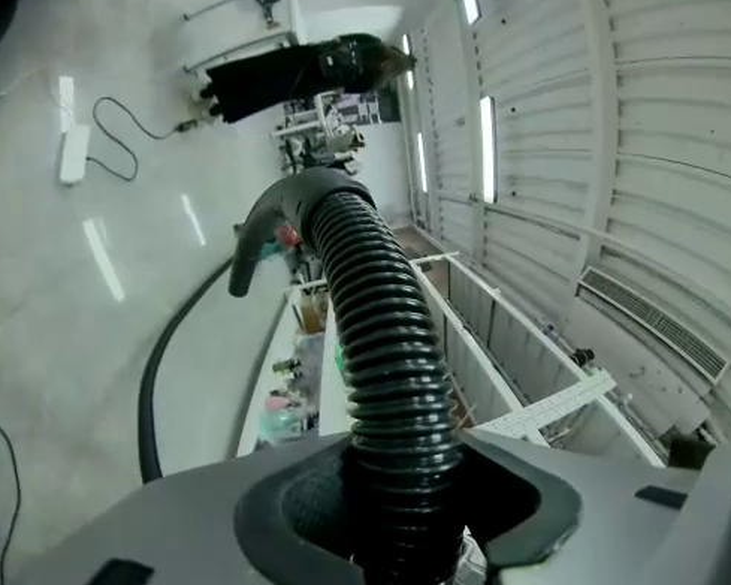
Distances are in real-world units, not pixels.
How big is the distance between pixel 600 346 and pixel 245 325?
270.4 cm

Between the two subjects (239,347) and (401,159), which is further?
(401,159)

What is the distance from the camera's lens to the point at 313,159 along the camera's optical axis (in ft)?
10.724

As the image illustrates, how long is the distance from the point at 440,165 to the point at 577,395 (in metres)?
4.971

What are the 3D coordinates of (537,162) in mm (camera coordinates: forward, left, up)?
(1835, -1740, 1455)

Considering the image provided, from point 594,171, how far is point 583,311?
1149 mm

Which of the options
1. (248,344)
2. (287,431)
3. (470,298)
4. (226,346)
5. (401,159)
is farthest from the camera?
(401,159)

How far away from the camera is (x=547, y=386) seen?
3.369 feet

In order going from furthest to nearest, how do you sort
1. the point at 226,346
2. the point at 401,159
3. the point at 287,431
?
the point at 401,159 > the point at 226,346 > the point at 287,431

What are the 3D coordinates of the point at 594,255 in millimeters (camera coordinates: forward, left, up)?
(1306, -1854, 376)

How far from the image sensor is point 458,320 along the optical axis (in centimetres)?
132.1

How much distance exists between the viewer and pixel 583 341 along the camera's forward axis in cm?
131.1

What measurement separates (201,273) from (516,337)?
208.0 cm

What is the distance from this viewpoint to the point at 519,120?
74.56 inches

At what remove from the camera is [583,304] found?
4.281ft

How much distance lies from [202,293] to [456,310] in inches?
94.10

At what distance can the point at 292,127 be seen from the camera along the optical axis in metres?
2.812

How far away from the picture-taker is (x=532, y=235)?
2.145 metres

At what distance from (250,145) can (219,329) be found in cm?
201.4

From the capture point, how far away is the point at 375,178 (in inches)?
238.63

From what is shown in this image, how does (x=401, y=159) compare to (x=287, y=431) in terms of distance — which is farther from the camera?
(x=401, y=159)

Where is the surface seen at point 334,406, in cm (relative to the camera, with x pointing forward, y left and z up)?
(112.1, 18.2, -59.9)

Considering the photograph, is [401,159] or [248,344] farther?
[401,159]
